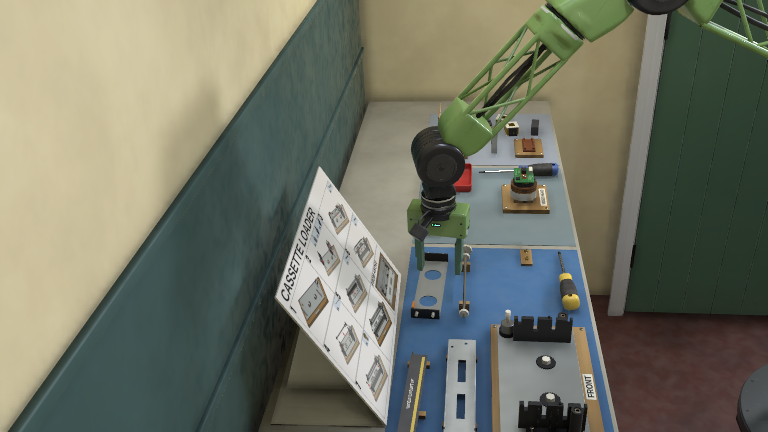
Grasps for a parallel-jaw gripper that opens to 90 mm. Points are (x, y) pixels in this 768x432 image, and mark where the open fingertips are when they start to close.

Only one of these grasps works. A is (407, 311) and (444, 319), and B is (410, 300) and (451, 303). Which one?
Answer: A

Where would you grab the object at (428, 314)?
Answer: [[406, 316], [442, 319]]

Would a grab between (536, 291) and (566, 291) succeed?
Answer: No

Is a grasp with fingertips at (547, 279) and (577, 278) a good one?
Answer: No

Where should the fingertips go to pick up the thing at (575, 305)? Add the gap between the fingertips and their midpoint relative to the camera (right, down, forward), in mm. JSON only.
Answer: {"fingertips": [[554, 295], [579, 294]], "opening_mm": 50, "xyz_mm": [364, 157, 1452]}

